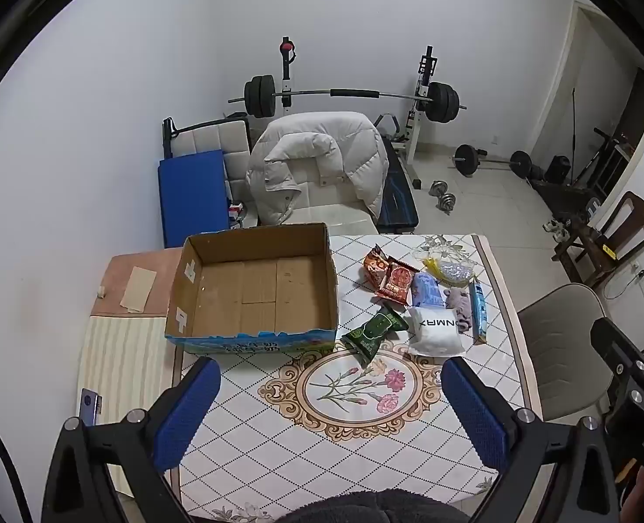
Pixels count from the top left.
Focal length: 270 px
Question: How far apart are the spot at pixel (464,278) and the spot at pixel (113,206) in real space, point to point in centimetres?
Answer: Approx. 109.5 centimeters.

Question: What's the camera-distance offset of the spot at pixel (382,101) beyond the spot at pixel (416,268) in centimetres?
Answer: Approx. 123.6 centimeters.

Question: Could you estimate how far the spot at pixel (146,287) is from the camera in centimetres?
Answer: Approx. 62.7 centimeters.

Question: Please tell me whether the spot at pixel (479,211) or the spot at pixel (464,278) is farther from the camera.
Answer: The spot at pixel (479,211).

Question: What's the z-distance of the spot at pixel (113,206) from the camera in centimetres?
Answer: Approx. 69.5 centimeters.

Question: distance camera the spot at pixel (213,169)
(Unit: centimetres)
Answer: Approx. 103.3 centimeters.

